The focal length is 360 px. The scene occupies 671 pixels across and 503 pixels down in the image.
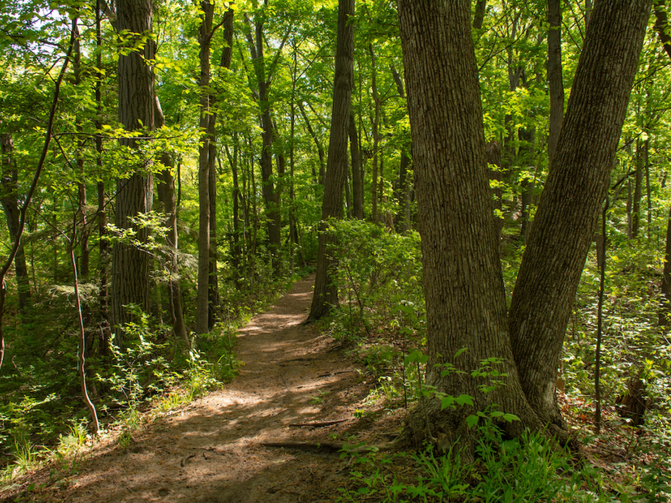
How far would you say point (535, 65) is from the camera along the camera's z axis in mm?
11532

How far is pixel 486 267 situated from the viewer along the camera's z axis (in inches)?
113

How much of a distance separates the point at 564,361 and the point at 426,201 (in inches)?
137

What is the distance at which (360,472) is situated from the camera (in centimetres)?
285

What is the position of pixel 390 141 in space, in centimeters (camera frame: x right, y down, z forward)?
(191, -391, 1295)

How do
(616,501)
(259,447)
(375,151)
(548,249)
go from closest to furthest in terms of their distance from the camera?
(616,501) → (548,249) → (259,447) → (375,151)

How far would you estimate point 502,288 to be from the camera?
297 cm

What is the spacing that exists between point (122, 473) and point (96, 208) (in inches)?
184

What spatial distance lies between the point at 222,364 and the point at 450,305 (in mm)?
4891

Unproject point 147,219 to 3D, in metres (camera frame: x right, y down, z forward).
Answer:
(-3.23, -0.55, 6.13)

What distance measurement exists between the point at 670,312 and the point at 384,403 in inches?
192

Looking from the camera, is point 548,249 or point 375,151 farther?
point 375,151

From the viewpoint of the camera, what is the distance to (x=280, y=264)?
1888cm

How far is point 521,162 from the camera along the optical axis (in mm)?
15880

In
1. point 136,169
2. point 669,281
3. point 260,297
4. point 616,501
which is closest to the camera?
point 616,501

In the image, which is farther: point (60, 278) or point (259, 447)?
point (60, 278)

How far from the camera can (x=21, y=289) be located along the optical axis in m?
10.5

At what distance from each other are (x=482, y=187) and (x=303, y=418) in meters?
3.34

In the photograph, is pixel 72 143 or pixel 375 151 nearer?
pixel 72 143

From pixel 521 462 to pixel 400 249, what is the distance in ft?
15.5

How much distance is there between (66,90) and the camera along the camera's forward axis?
5912 millimetres

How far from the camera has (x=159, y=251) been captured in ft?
22.3

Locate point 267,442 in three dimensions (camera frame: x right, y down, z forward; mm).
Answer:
(-744, 2061, 3901)
